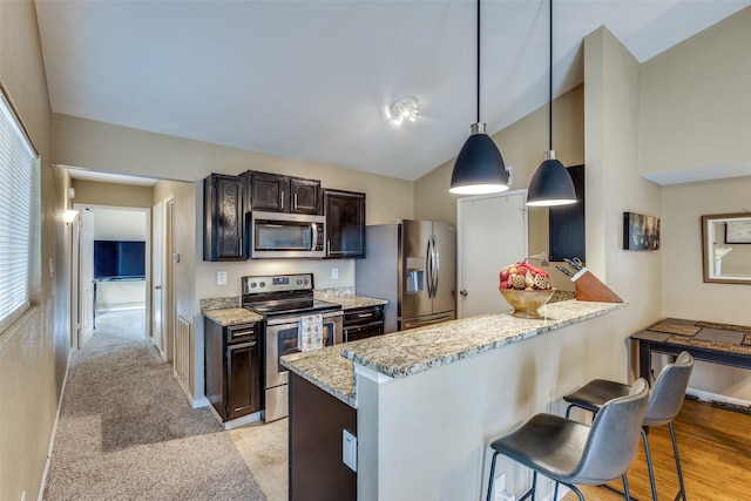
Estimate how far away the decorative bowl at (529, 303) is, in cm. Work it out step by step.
Opposite edges: (499, 291), (553, 292)
Real size ≈ 28.6 cm
Apparent size = √((553 − 499)² + (292 − 291)²) = 54 px
Focal length ≈ 360 px
Depth = focal length × real size ÷ apparent size = 360 × 28.6 ÷ 54 = 190.7 cm
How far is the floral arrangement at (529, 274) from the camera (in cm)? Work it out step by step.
Opposite edges: (498, 276), (549, 276)
Real size ≈ 27.4 cm
Apparent size = 549 − 498 = 51 px
Depth = focal length × real size ÷ apparent size = 360 × 27.4 ÷ 51 = 193.4 cm
